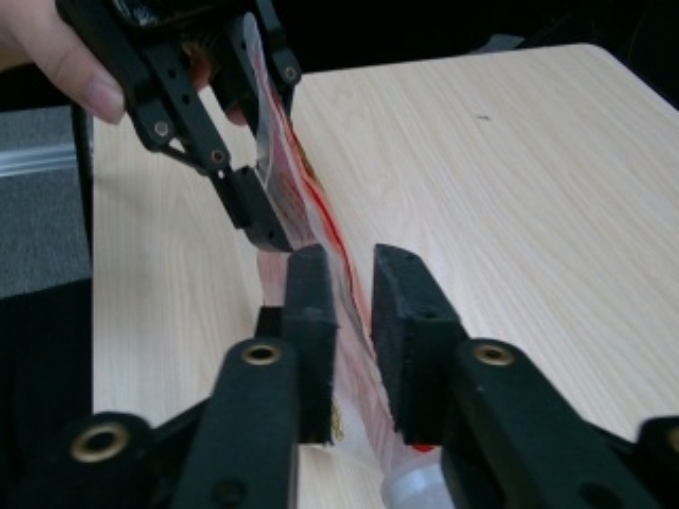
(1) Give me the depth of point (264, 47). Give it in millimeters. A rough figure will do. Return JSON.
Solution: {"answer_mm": 186}
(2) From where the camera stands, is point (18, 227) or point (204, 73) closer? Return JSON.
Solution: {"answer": "point (204, 73)"}
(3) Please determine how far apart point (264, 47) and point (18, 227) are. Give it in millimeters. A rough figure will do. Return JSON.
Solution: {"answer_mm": 1158}
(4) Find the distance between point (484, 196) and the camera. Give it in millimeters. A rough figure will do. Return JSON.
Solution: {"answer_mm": 409}
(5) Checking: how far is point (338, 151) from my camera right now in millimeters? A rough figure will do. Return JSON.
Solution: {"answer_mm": 428}
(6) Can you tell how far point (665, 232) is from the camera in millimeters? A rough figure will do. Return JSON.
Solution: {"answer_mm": 404}
